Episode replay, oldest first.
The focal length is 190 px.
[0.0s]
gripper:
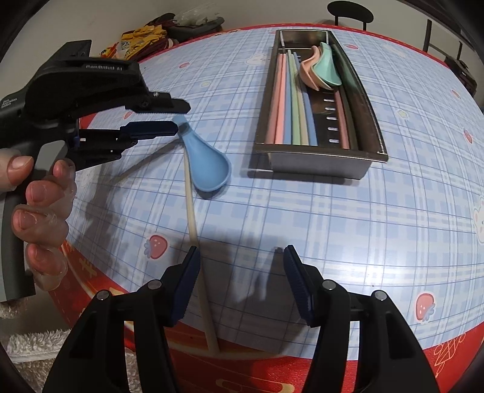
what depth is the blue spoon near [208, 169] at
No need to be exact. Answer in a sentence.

That's 17 cm.

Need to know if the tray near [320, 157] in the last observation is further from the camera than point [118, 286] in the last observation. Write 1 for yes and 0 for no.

0

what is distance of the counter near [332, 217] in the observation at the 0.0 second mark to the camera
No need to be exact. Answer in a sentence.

It's roughly 13 cm from the lens.

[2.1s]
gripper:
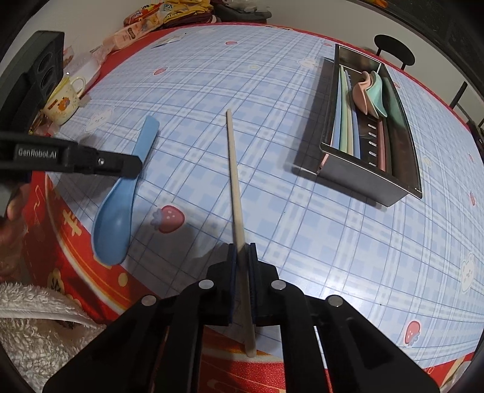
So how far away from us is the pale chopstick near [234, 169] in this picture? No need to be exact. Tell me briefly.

Somewhere near 16 cm.

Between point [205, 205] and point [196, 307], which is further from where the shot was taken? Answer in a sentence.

Point [205, 205] is further away.

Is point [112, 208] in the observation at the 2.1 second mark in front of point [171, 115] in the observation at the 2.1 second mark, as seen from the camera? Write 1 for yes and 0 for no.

1

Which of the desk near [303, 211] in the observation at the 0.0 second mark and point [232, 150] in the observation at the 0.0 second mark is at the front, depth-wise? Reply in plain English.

Looks like the desk near [303, 211] in the observation at the 0.0 second mark.

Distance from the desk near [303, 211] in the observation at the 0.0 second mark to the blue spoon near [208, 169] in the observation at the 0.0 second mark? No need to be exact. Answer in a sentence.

It's about 9 cm.

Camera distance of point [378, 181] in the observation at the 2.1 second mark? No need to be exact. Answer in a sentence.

The camera is 11 cm from point [378, 181] in the observation at the 2.1 second mark.

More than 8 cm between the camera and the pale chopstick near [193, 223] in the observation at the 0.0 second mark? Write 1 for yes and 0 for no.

1

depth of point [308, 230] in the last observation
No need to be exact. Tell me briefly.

Maybe 13 cm.

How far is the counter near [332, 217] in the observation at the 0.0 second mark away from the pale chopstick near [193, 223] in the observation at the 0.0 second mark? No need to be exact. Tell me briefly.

~12 cm

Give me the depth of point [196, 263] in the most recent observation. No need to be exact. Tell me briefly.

13 cm.

